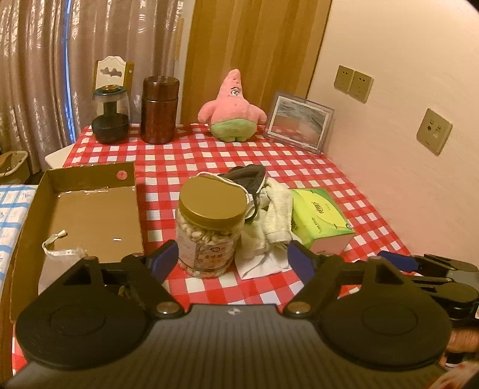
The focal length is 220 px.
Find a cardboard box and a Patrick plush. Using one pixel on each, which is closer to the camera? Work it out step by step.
Cardboard box: pixel (318, 222), depth ≈ 35.9 cm
Patrick plush: pixel (232, 118), depth ≈ 65.9 cm
Depths: 35.9 < 65.9
Answer: cardboard box
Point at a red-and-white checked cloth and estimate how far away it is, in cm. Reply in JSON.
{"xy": [162, 166], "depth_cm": 55.8}
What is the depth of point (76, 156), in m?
0.52
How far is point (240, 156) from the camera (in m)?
0.66
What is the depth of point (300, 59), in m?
0.74
